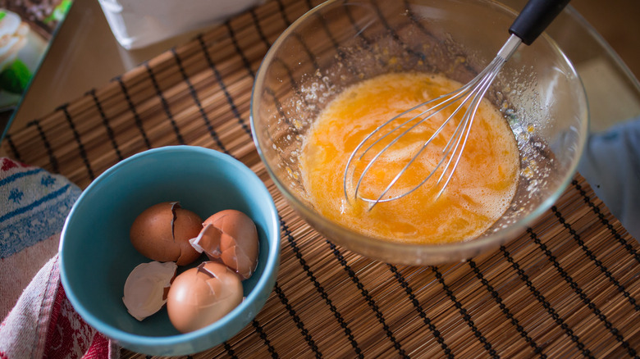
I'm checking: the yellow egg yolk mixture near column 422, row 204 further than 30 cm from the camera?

yep

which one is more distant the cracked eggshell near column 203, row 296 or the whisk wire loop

the whisk wire loop

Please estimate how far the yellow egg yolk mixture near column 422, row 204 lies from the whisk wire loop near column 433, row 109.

7.3 cm

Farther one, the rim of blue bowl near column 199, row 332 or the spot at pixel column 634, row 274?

the spot at pixel column 634, row 274

